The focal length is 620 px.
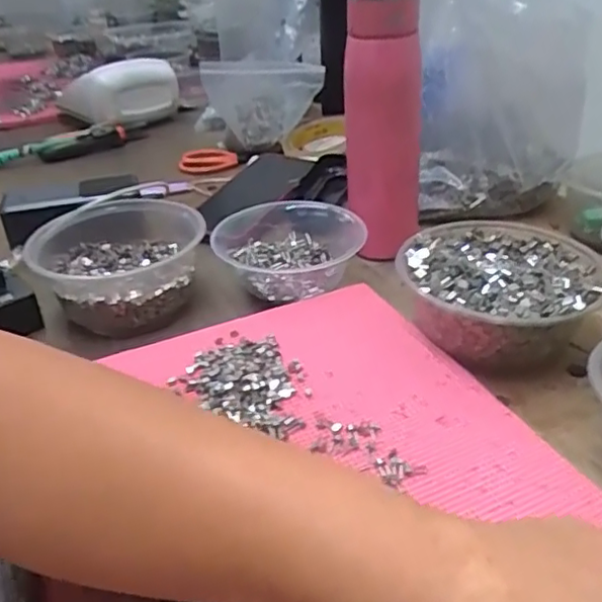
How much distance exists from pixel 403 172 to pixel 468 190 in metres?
0.095

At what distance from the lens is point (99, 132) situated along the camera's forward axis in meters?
0.866

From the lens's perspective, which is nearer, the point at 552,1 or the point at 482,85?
the point at 552,1

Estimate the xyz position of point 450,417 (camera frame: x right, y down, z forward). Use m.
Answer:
(0.088, 0.068, 0.366)

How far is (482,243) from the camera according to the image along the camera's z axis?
469 mm

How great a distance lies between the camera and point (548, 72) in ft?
1.761

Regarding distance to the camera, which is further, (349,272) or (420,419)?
(349,272)

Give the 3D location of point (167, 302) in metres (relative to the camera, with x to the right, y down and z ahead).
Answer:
(-0.101, 0.001, 0.469)

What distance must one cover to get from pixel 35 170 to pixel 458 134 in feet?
1.804

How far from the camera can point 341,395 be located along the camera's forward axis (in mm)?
391

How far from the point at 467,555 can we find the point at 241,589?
79mm

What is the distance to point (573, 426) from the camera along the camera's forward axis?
14.91 inches

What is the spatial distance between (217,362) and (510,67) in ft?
1.281

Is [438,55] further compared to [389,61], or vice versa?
[438,55]

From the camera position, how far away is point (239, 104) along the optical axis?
87.8 cm

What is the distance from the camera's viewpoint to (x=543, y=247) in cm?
45.2

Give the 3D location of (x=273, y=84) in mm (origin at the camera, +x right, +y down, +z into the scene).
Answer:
(-38, -299, 854)

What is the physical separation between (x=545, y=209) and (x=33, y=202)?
496 millimetres

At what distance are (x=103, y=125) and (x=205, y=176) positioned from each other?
20.6cm

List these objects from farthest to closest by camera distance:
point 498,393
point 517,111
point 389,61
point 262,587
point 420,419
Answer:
point 517,111 > point 389,61 > point 498,393 > point 420,419 > point 262,587

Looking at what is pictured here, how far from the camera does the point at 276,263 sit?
52.0cm

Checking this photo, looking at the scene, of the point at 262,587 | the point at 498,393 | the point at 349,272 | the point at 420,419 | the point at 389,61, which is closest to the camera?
the point at 262,587

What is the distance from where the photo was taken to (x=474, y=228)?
0.481 meters
